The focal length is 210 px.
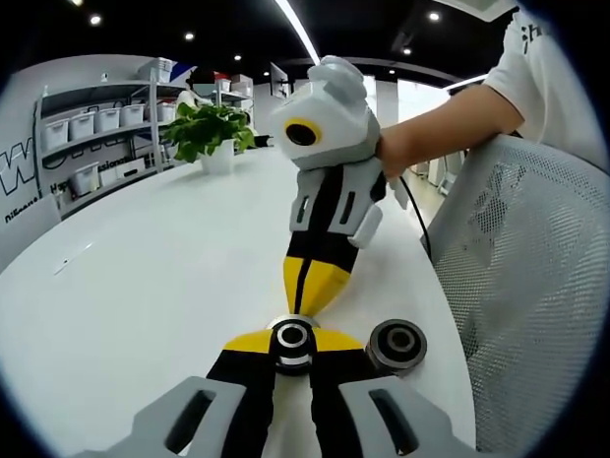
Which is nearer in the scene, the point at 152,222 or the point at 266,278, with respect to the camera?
the point at 266,278

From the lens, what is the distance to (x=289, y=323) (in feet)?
0.43

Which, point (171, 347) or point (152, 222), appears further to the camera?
point (152, 222)

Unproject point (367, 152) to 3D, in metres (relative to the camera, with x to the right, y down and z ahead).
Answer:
(0.047, -0.057, 0.143)

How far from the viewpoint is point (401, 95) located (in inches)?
160.80

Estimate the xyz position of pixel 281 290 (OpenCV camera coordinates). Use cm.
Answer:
(-2.2, 5.7, 18.8)

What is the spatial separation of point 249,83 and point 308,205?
184.50 inches

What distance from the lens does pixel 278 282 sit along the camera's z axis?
0.20 meters

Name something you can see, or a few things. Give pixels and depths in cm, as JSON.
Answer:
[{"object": "wheel", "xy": [292, 341], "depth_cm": 12.0}]

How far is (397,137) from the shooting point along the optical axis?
0.649 feet

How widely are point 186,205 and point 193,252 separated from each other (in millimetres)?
227

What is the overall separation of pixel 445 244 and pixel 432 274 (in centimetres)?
5.3

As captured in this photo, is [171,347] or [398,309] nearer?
[171,347]

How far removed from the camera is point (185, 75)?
2417 millimetres

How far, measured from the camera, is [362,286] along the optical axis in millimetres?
190

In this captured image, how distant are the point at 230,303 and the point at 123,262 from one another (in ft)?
0.68

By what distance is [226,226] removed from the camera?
1.027 ft

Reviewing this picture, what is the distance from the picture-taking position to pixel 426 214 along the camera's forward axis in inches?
90.00
